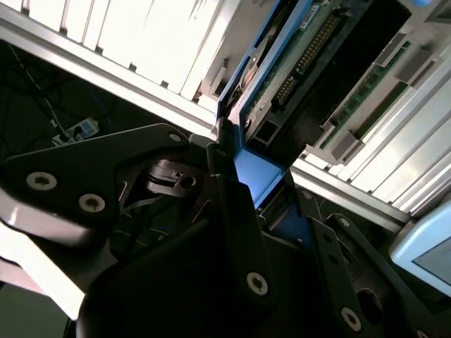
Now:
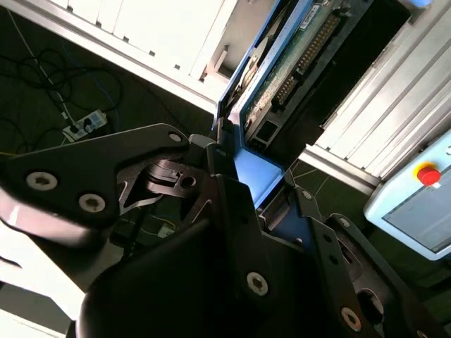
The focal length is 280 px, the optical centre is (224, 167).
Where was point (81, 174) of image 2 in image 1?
on the gripper
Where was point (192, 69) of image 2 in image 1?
[183, 87]
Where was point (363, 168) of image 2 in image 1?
[390, 203]
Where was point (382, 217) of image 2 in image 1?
[412, 261]
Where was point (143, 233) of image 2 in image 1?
[139, 245]
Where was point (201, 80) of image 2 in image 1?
[195, 101]
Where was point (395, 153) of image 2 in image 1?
[430, 185]
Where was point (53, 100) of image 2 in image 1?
[42, 107]
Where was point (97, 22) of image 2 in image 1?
[62, 28]
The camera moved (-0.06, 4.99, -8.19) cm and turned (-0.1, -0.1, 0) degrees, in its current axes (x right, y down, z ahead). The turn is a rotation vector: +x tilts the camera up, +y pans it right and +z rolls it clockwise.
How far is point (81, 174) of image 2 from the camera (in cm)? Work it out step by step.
Match in image 1: it moves with the camera, so can't triangulate
Estimated depth ≈ 7.3 cm
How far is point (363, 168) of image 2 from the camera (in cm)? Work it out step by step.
Match in image 1: (390, 203)
Lens distortion: small
Without the rotation = (390, 203) rotated by (0.1, 0.1, 0) degrees = (391, 203)
Shift in y = 203 - 168 = 35 px
Pixels from centre = 203 - 167 = 36 px
Depth = (focal length * move down - pixels from centre * move ahead) / shift = (280 * 4.99 - 36 * (-8.19)) / 35 = (1397.2 - (-294.84)) / 35 = 1692.04 / 35 = 48.3 cm
